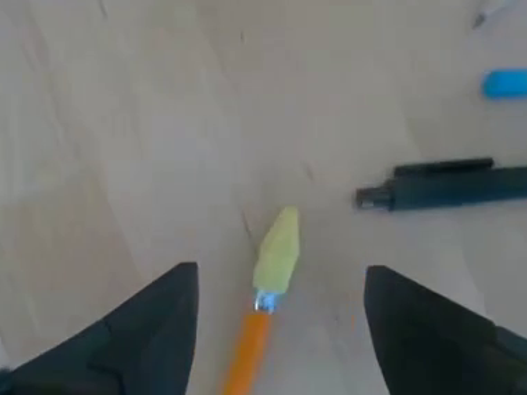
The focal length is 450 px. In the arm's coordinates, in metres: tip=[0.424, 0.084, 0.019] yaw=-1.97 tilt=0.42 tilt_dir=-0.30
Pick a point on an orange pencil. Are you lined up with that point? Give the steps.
Orange pencil: at (278, 249)
Where the gripper would land: (283, 277)
Gap right in the image ≈ -0.001 m
Gap up in the image ≈ 0.008 m
Image right, in the arm's axes = (cos(yaw), sin(yaw)) = (cos(-1.97), sin(-1.97)) = (-0.389, -0.921)
Image up, in the arm's axes = (-sin(yaw), cos(yaw)) = (0.921, -0.389)
Move = gap right × image right + gap up × image up = -0.001 × (-0.389, -0.921) + 0.008 × (0.921, -0.389) = (0.008, -0.002) m
Target = tip + move = (0.424, 0.084) + (0.008, -0.002) = (0.432, 0.082) m
Length of the move = √(0.008² + (-0.002)²) = 0.008 m
Lined up (within 0.02 m)? 0.008 < 0.02, so yes
